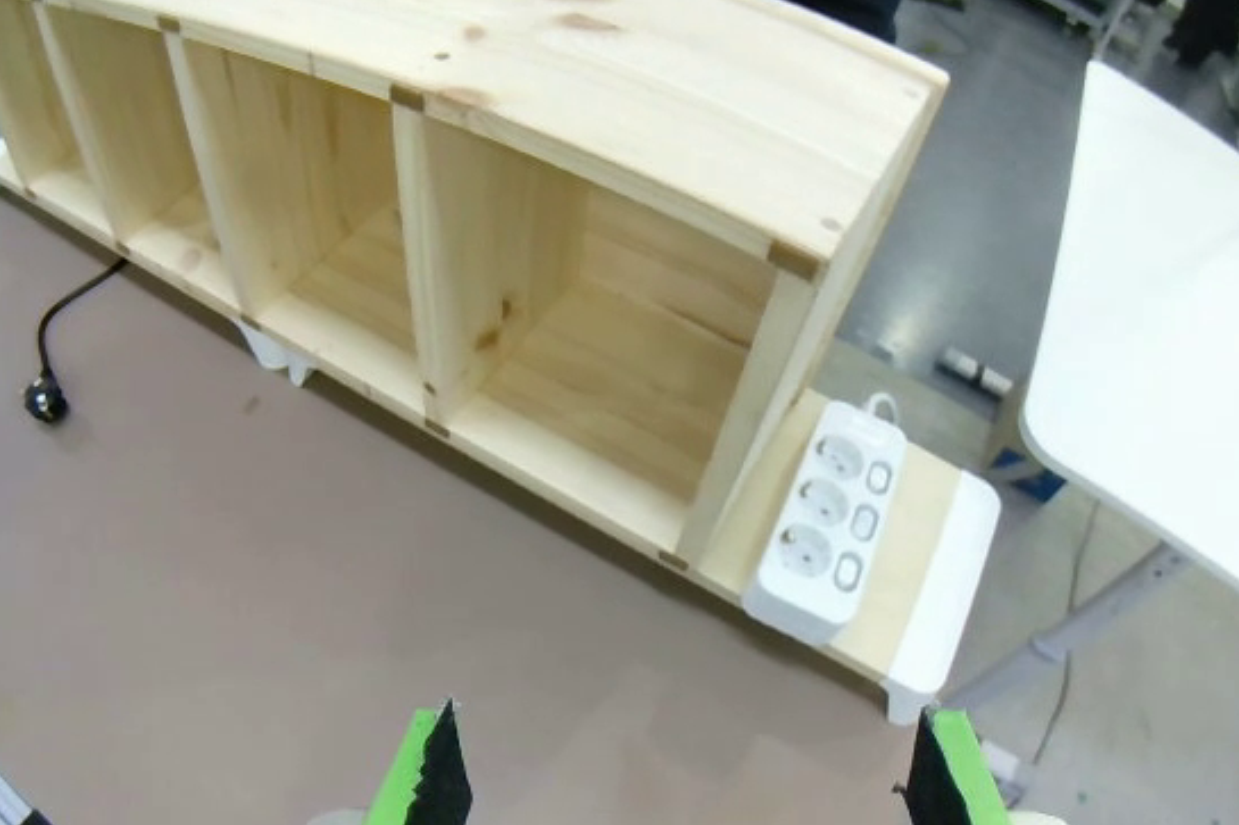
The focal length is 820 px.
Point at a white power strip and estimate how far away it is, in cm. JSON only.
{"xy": [812, 576], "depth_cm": 52.4}
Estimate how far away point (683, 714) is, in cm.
55.6
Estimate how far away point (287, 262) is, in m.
0.586
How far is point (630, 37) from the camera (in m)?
0.370
